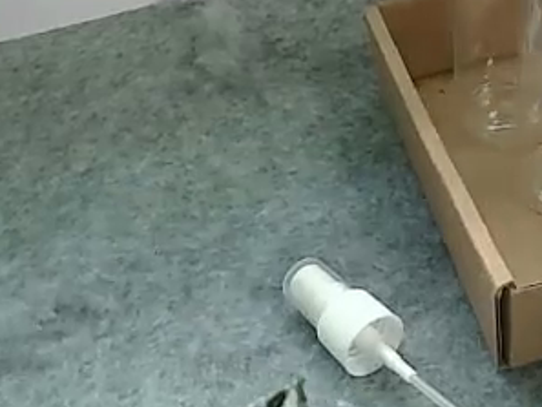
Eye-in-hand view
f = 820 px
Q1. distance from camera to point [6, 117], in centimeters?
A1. about 39.9 centimetres

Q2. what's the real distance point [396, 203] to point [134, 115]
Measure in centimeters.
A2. about 13.6 centimetres

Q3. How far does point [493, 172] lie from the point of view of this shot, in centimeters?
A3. about 30.4 centimetres

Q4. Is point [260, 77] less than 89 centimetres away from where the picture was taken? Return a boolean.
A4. true

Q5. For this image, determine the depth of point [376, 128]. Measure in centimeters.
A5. about 33.8 centimetres

